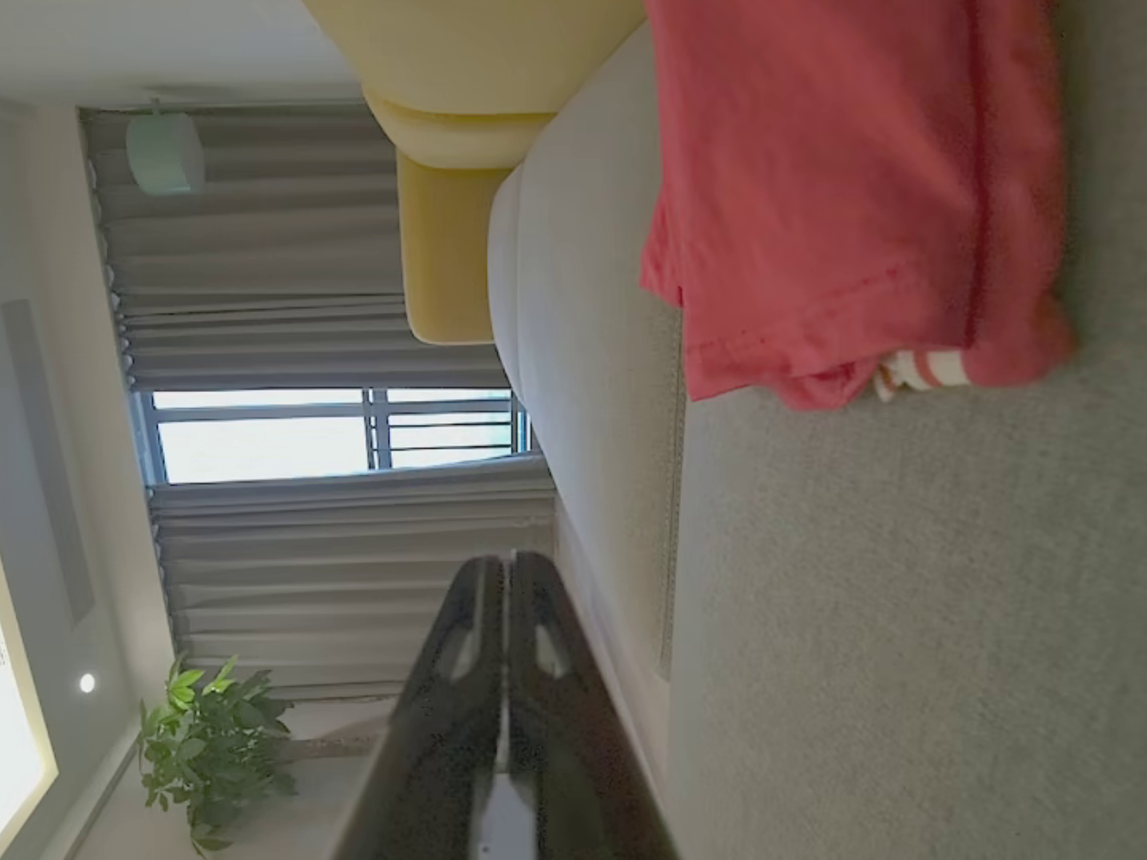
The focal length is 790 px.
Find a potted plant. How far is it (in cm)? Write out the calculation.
Pixel: (210, 745)
Edges: (142, 765), (283, 750)
Span in the image = √((283 - 142)² + (765 - 750)²) = 142 px
Physical span ≈ 61.1 cm
Distance = focal length · physical span / span in the image = 790 · 61.1 / 142 = 339.9 cm
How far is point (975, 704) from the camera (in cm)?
17.1
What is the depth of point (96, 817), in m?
3.579
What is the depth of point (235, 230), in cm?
353.2
